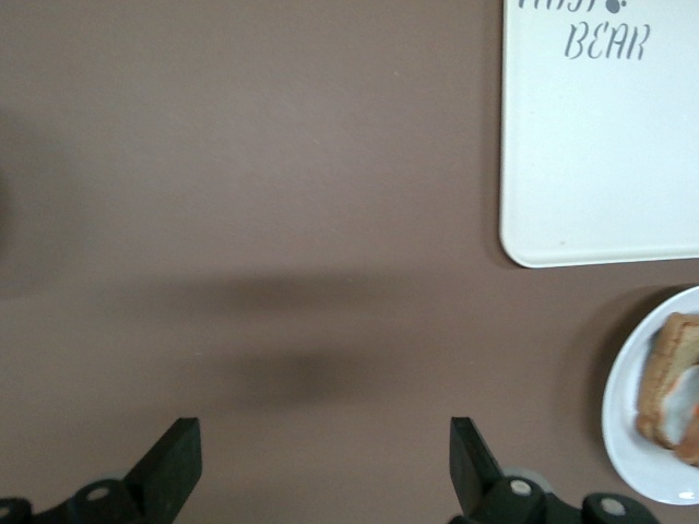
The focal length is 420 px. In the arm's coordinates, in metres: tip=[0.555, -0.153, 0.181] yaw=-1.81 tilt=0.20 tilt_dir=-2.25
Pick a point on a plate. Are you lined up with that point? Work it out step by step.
Plate: pixel (649, 468)
Going straight down, the gripper lands at: (299, 305)
Offset right in the picture ≈ 0.343 m
Offset up in the picture ≈ -0.192 m
Picture right, in the arm's axes = (cos(yaw), sin(yaw)) = (cos(-1.81), sin(-1.81)) = (-0.237, -0.972)
Picture up, in the arm's axes = (-sin(yaw), cos(yaw)) = (0.972, -0.237)
Move = offset right × picture right + offset up × picture up = 0.343 × (-0.237, -0.972) + (-0.192) × (0.972, -0.237) = (-0.268, -0.288) m
Target = tip + move = (0.555, -0.153) + (-0.268, -0.288) = (0.287, -0.441) m
Distance to move = √((-0.268)² + (-0.288)²) = 0.393 m
Lined up (within 0.02 m)? 0.393 ≥ 0.02, so no
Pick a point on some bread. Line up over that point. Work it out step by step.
Bread: pixel (675, 349)
Going straight down, the gripper lands at: (299, 305)
Offset right in the picture ≈ 0.333 m
Offset up in the picture ≈ -0.056 m
Picture right, in the arm's axes = (cos(yaw), sin(yaw)) = (cos(-1.81), sin(-1.81)) = (-0.237, -0.972)
Picture up, in the arm's axes = (-sin(yaw), cos(yaw)) = (0.972, -0.237)
Move = offset right × picture right + offset up × picture up = 0.333 × (-0.237, -0.972) + (-0.056) × (0.972, -0.237) = (-0.133, -0.310) m
Target = tip + move = (0.555, -0.153) + (-0.133, -0.310) = (0.422, -0.463) m
Distance to move = √((-0.133)² + (-0.310)²) = 0.337 m
Lined up already (within 0.02 m)? 0.337 ≥ 0.02, so no
